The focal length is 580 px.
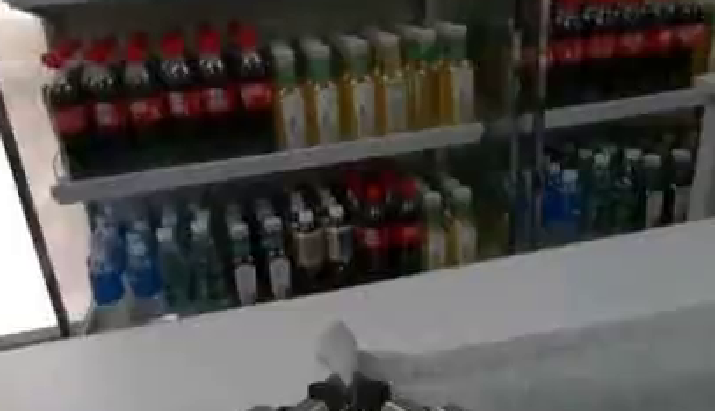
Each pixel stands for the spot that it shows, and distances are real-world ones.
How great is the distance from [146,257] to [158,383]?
861 mm

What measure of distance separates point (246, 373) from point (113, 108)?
2.832 feet

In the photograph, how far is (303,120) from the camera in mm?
1184

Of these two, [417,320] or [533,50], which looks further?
[533,50]

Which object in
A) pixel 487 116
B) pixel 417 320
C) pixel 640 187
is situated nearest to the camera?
pixel 417 320

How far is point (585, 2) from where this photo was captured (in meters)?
1.316

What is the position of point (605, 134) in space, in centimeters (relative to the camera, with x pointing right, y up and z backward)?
(63.8, 18.1, -157.0)

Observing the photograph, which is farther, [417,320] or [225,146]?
[225,146]

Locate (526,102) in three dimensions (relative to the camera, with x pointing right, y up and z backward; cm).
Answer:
(32.6, 19.8, -117.7)

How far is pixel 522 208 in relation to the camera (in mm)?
1229

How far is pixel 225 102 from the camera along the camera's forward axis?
112.6 cm

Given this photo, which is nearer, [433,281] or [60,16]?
[433,281]

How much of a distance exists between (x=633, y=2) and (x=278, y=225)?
903 mm

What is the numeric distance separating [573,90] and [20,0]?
1131mm

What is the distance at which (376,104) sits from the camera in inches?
48.16

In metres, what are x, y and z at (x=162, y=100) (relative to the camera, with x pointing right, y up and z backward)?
(-0.374, 0.199, -1.099)

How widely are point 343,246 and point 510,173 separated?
0.379 metres

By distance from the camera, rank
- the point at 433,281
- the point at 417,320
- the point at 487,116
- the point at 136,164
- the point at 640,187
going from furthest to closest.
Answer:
1. the point at 640,187
2. the point at 487,116
3. the point at 136,164
4. the point at 433,281
5. the point at 417,320

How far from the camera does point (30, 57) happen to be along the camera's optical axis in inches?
52.12

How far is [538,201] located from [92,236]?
1.008 meters

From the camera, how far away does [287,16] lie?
1439 mm

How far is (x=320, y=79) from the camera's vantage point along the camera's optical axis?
1.180m

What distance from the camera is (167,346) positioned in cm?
39.4
